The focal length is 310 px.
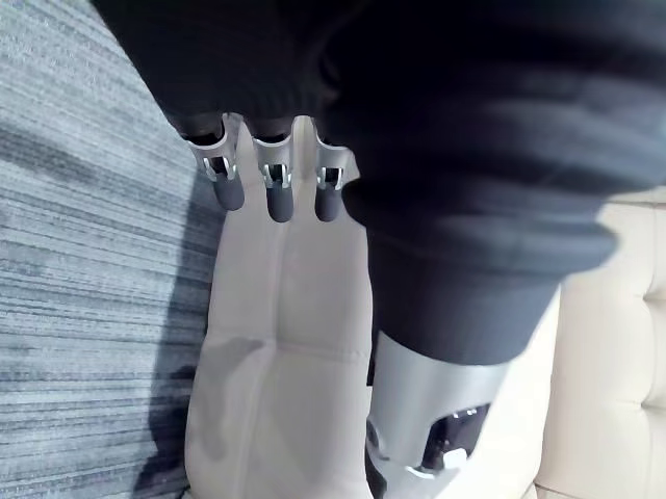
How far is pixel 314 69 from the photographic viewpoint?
63 mm

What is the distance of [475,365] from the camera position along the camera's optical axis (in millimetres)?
77

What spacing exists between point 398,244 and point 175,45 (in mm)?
64

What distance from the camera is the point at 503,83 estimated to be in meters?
0.051

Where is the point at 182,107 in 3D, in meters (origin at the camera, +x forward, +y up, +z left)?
(0.086, 0.041, 0.043)

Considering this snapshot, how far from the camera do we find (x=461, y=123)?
0.182 feet

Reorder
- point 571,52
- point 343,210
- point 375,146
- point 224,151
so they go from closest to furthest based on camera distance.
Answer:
point 571,52, point 375,146, point 224,151, point 343,210

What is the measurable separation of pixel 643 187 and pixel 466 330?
0.143ft

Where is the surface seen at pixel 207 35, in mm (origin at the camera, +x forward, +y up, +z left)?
(62, 44, 26)

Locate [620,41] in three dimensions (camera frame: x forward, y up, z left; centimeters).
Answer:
(4.5, 3.1, -4.0)

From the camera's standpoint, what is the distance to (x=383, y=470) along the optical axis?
91 mm

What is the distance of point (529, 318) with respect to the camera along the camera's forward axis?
0.246 feet

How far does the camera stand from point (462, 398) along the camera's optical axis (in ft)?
0.263

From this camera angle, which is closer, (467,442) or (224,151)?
(467,442)

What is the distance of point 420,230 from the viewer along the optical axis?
0.068m

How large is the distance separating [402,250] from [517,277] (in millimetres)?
26

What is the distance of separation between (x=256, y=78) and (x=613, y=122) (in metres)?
0.069

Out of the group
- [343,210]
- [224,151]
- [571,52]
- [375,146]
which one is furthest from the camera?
[343,210]

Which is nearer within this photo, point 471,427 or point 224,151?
point 471,427

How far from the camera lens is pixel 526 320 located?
7.5 centimetres

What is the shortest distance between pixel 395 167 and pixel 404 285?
2.8cm

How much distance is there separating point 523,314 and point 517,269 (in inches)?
0.51

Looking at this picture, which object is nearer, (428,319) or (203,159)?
(428,319)
